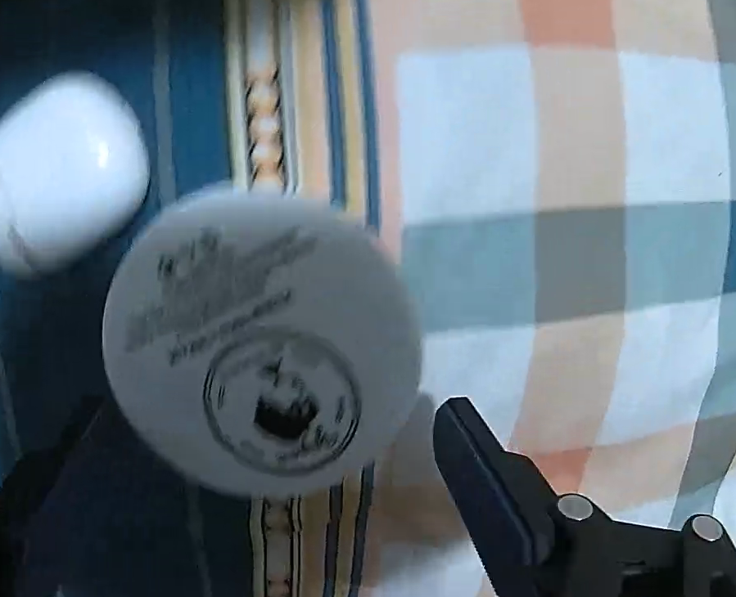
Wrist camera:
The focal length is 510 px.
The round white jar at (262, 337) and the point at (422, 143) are 6.1 cm apart.
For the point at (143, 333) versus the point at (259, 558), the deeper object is the point at (259, 558).
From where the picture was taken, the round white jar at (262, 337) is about 9.0 cm away.
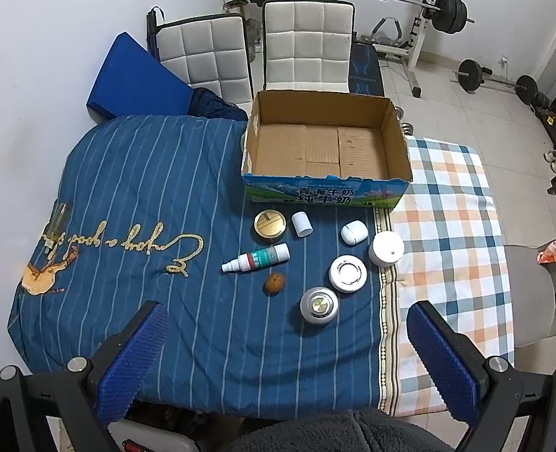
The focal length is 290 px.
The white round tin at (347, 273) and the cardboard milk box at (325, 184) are 17.6 cm apart.
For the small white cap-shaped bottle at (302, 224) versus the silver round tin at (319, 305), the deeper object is the small white cap-shaped bottle.
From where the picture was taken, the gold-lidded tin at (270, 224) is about 58.8 cm away.
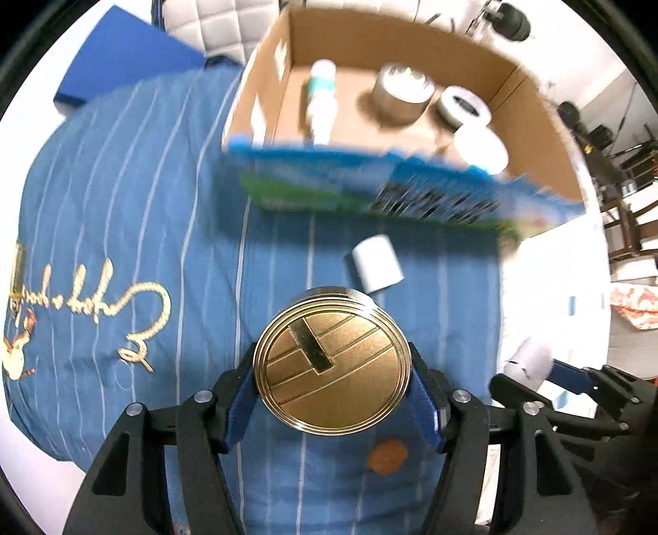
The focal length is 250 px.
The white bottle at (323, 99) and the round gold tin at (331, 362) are 25.7 cm apart.
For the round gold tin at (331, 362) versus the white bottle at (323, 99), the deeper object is the white bottle.
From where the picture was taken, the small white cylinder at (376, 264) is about 21.7 cm away.
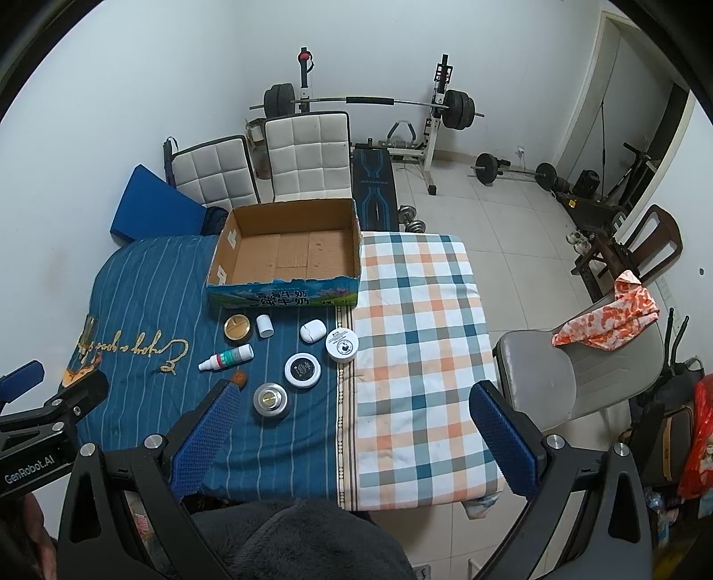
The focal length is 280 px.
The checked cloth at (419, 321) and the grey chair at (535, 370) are 55.8 cm apart.
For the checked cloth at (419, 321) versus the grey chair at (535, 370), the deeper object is the grey chair.
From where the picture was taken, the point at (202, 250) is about 67.9 cm away.
